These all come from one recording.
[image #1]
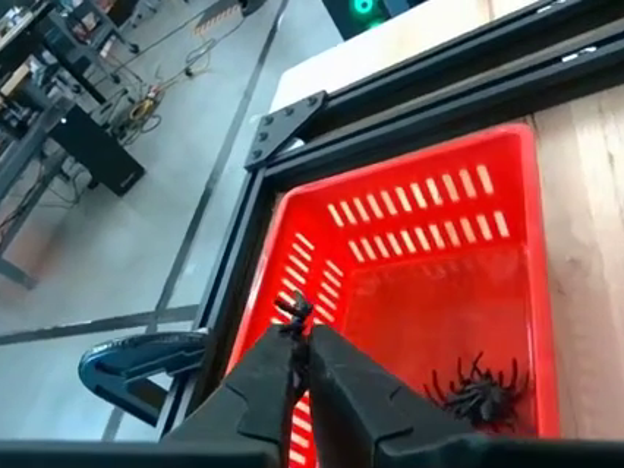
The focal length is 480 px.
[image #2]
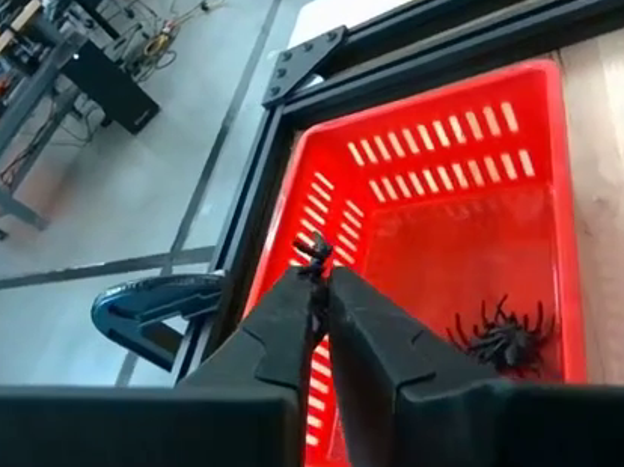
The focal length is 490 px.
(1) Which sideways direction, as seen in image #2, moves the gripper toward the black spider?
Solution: Right
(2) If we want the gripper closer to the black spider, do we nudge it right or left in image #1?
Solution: Right
